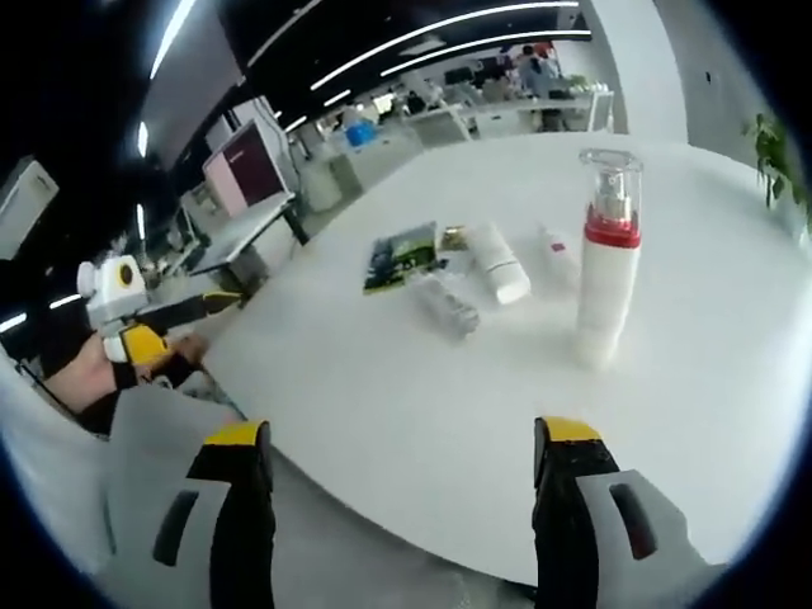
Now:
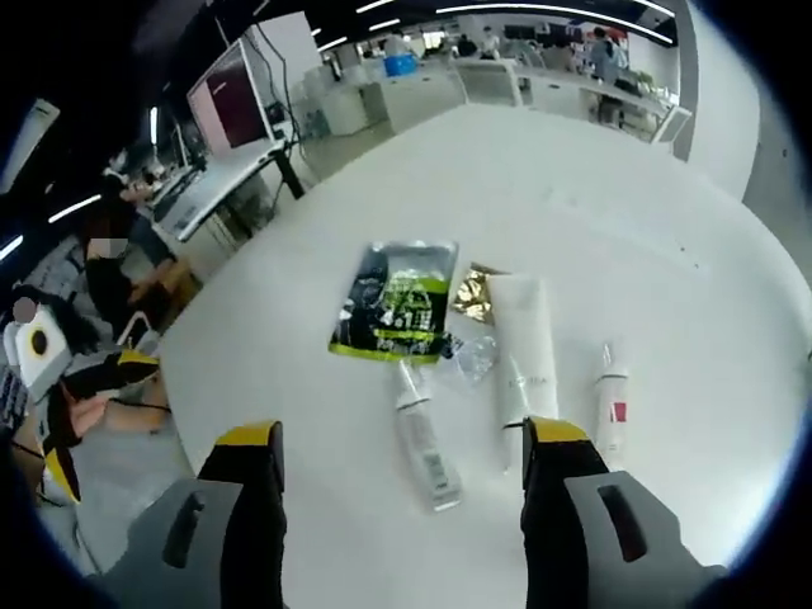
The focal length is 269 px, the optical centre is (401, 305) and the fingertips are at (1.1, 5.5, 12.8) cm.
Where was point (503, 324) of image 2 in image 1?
[473, 246]
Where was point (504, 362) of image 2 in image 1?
[478, 257]
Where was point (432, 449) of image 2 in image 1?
[447, 292]
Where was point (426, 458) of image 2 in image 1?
[445, 297]
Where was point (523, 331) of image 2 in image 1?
[486, 244]
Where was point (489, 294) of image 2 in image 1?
[460, 237]
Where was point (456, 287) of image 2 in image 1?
[438, 240]
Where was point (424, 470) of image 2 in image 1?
[445, 306]
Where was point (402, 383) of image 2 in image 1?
[419, 281]
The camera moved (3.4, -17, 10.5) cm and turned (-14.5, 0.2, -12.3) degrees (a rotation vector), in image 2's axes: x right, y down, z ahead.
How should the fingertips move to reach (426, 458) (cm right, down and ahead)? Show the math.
In image 1: (445, 297)
Lens distortion: too large to triangulate
Depth ≈ 16.4 cm
Right of the camera ≈ 1.8 cm
Down from the camera ≈ 10.6 cm
Offset = (right, down, depth) − fingertips = (1.8, 10.6, 16.4) − (1.1, 5.5, 12.8) = (0.7, 5.1, 3.6) cm
Would closing now pinch that exact spot? no
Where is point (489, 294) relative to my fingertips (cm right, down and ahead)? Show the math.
In image 1: (460, 237)
Lens distortion: small
With the camera's turn undone = (460, 237) rotated by (14.5, -0.2, 12.3) degrees = (487, 175)
Shift in y = 175 − 294 = -119 px
Pixels from centre = 175 − 305 = -130 px
Depth = (focal length × move down − pixels from centre × move ahead) / shift = (269 × (-17) − (-130) × 10.5) / (-119) = (-4573 − (-1365)) / (-119) = -3208 / (-119) = 27.0 cm
Right of the camera ≈ 9.1 cm
Down from the camera ≈ -1.1 cm
Offset = (right, down, depth) − fingertips = (9.1, -1.1, 27.0) − (1.1, 5.5, 12.8) = (8.0, -6.6, 14.2) cm
Would closing now pinch that exact spot? no
